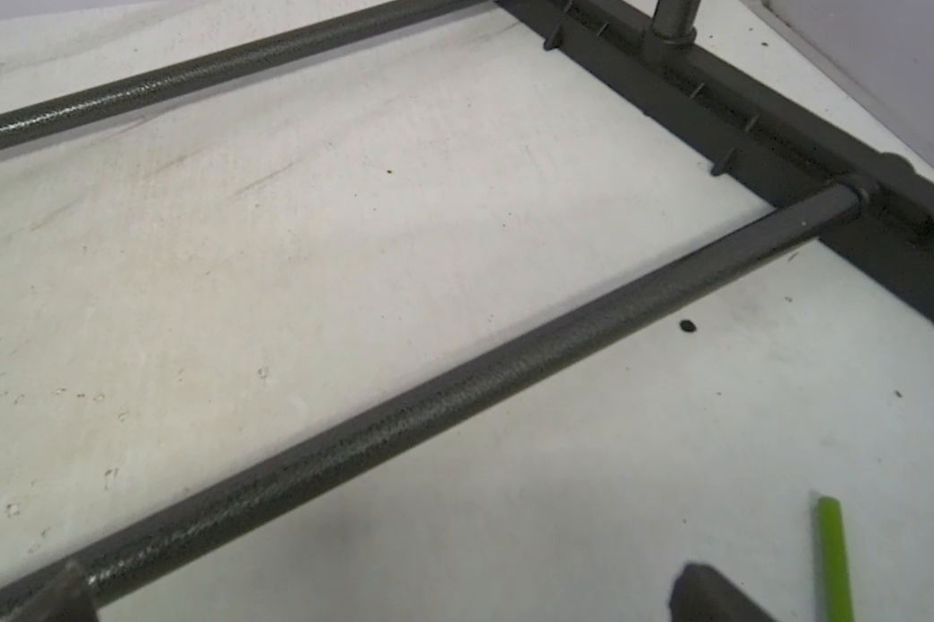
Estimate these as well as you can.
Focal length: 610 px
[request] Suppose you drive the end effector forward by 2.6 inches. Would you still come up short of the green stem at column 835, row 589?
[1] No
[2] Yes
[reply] 1
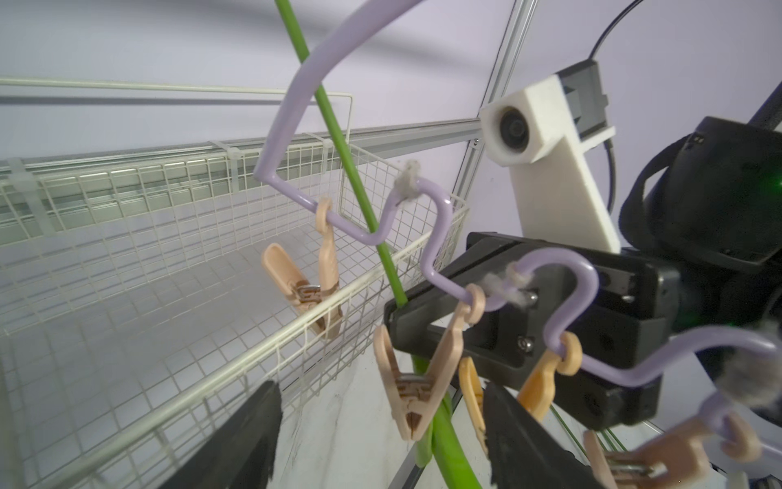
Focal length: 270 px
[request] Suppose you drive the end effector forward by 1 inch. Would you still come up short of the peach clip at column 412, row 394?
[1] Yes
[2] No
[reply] 2
